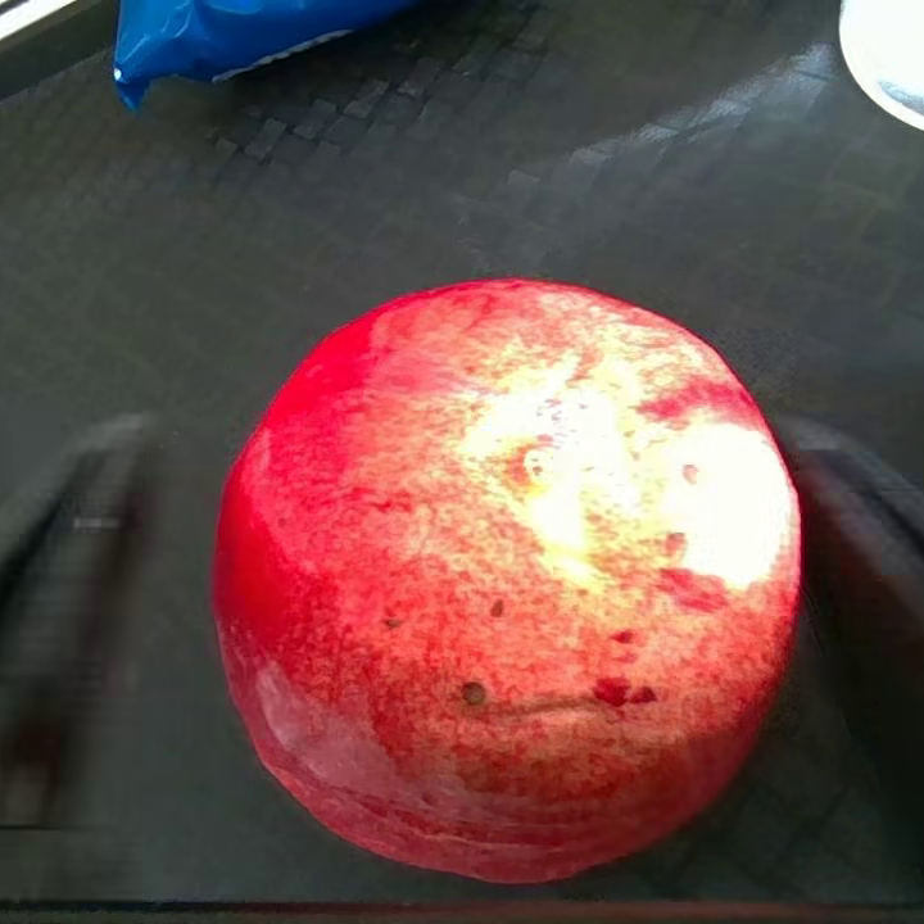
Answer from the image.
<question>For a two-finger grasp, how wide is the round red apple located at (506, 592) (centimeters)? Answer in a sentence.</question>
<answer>Edge to edge, the round red apple located at (506, 592) spans 6.5 centimeters.</answer>
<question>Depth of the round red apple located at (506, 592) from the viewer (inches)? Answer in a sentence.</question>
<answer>The distance between the lens and the round red apple located at (506, 592) is 3.2 inches.</answer>
